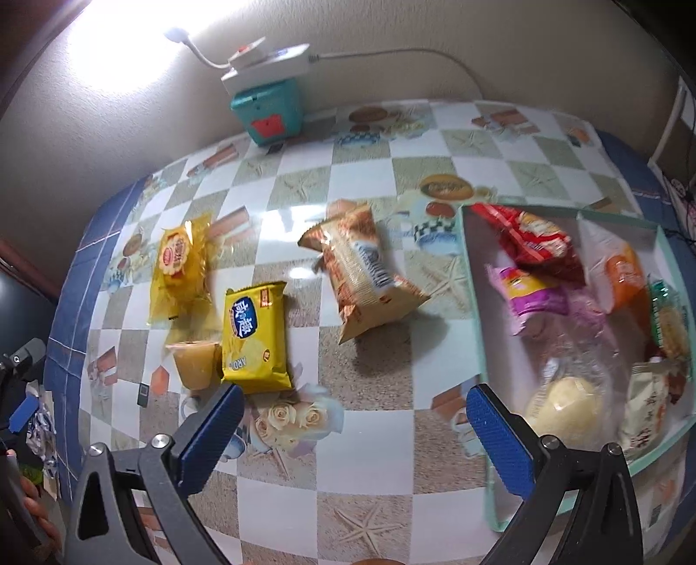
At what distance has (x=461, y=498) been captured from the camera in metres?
0.14

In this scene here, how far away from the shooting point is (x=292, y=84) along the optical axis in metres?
0.25

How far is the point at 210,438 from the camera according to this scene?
7.2 cm

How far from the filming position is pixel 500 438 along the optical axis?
7.2 cm

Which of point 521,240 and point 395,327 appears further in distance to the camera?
point 395,327

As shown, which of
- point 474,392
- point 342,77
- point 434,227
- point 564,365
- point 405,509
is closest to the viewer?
point 474,392

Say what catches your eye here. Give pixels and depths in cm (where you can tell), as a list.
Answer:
- purple pack [529,296]: 13.7 cm
- white power strip [266,61]
- clear yellow pastry packet [181,272]
- teal box [270,111]: 26.0 cm
- mint-edged tray [478,297]
- red bag [531,239]: 14.3 cm

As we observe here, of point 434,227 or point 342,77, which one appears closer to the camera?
point 434,227

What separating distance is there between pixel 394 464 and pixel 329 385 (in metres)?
0.07

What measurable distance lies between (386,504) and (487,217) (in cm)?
20.9

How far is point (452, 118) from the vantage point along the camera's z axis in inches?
10.66

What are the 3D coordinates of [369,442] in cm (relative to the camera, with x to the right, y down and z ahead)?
(1.2, 9.2, 16.4)

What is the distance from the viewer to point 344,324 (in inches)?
6.71

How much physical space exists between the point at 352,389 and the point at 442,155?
25.7 cm

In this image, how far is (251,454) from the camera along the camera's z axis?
0.17 m

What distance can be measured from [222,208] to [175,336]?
0.16m

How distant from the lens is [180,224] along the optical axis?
11.29 inches

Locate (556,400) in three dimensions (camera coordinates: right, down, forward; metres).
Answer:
(0.116, 0.054, 0.113)
